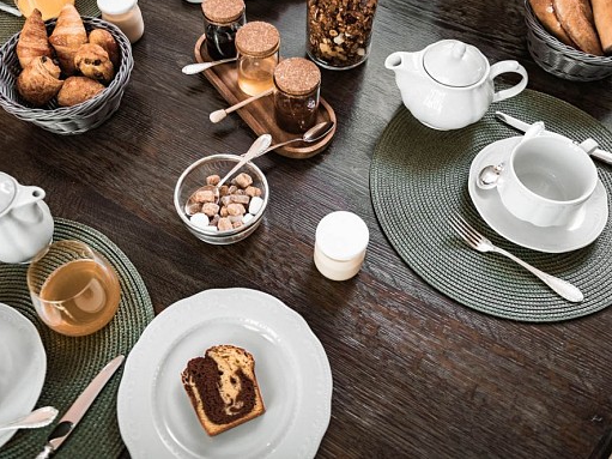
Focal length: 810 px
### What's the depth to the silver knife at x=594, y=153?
about 99.7 centimeters

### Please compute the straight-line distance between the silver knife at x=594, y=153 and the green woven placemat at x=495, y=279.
about 22.6 centimeters

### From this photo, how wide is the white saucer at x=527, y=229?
about 16.1 centimeters

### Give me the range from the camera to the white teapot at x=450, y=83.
about 95.8 centimeters

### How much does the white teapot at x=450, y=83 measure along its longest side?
about 15.6 centimeters

